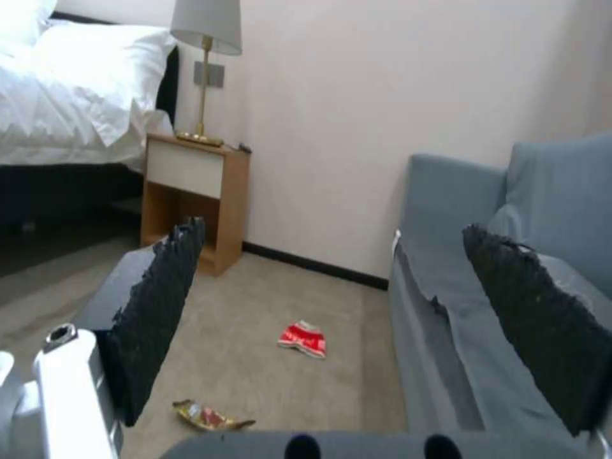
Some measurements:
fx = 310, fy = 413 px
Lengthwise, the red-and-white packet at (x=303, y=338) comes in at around 15.8 cm.
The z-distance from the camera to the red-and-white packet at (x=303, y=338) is 112.9 cm.
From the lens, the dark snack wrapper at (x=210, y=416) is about 75.0 cm away.
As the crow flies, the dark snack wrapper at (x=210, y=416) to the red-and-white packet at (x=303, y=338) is 44.1 cm.
